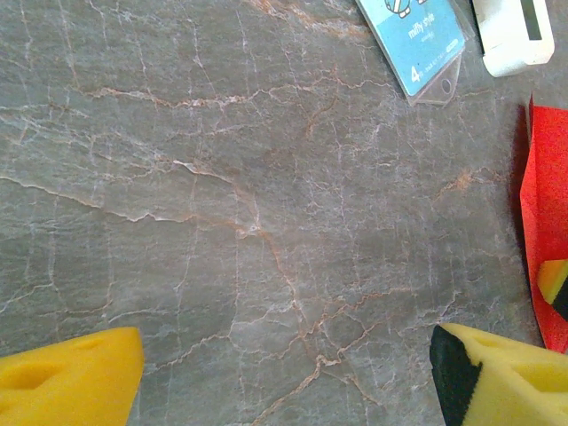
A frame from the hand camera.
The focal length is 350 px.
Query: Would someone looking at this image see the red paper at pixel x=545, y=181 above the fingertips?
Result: yes
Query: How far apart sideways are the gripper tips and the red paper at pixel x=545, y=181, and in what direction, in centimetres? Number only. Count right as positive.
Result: 19.2
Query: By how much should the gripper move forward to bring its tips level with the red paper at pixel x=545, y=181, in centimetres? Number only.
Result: 17.3
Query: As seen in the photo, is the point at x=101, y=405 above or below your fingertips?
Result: below
